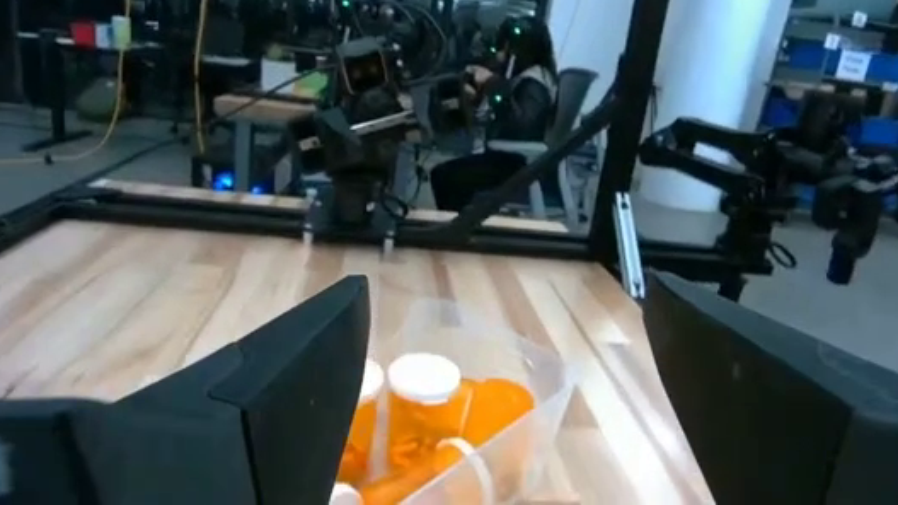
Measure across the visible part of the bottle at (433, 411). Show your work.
Actual span ≈ 5.0 cm
Edge pixels: (389, 411), (467, 411)
Span in pixels = 467 - 389 = 78 px
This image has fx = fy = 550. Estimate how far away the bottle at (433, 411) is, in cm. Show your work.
Distance = focal length · actual span / span in pixels = 550 · 5.0 / 78 = 35.3 cm
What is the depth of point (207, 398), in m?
0.061
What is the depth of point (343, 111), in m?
0.569
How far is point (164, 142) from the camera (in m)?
3.849
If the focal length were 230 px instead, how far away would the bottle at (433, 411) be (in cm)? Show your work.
Distance = focal length · actual span / span in pixels = 230 · 5.0 / 78 = 14.7 cm
